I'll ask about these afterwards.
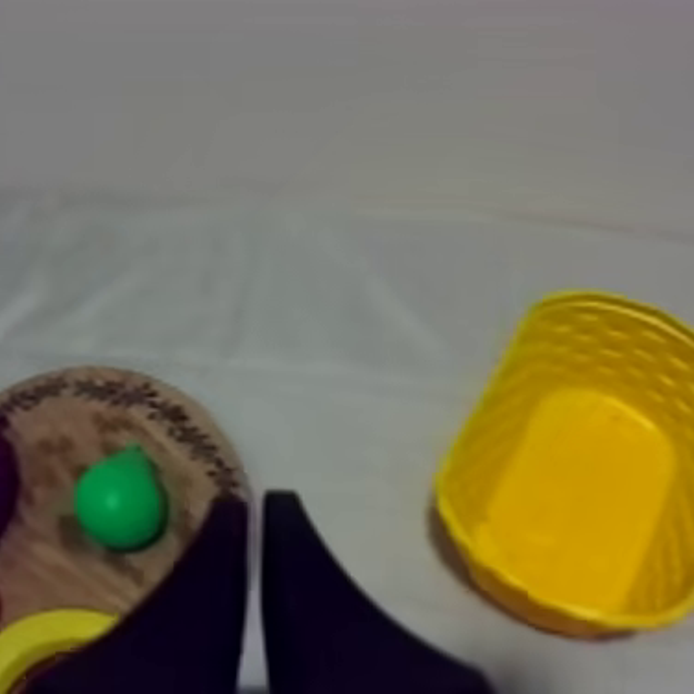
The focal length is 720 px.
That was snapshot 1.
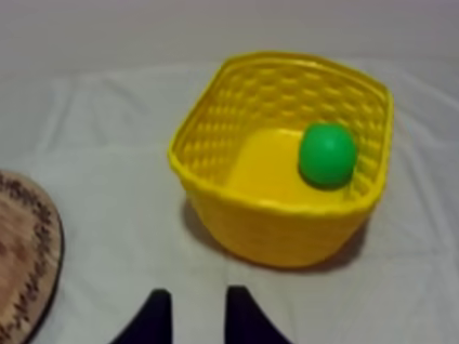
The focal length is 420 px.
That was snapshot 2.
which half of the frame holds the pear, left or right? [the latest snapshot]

right

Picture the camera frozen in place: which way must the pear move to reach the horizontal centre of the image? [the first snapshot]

right

